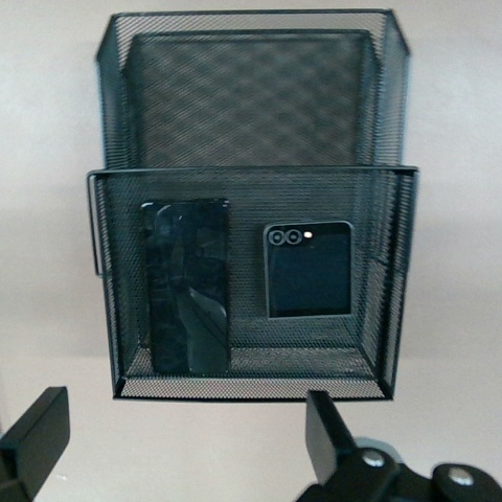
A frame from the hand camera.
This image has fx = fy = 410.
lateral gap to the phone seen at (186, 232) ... Left: 0.013 m.
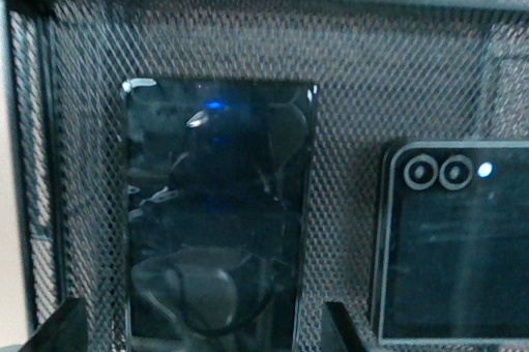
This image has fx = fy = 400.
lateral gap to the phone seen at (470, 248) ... Right: 0.100 m.
